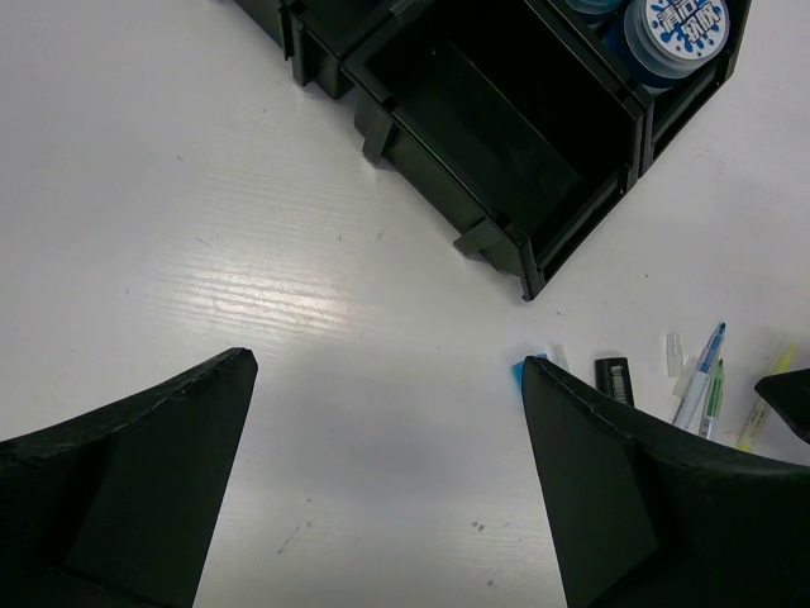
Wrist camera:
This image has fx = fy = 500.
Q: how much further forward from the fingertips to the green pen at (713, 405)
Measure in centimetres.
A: about 10.3 cm
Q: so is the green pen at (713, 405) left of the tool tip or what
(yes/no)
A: no
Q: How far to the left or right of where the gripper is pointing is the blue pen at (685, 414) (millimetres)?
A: right by 218 mm
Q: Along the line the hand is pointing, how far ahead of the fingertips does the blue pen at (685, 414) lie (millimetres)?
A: about 95 mm
